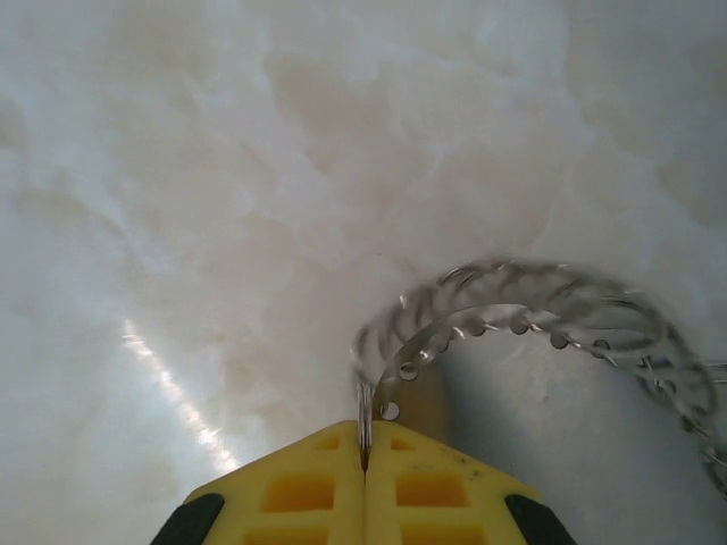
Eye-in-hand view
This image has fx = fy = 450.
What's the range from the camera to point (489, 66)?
4.4 inches
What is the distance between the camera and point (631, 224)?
4.4 inches
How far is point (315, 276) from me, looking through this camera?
4.6 inches
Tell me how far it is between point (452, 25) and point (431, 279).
2.6 inches
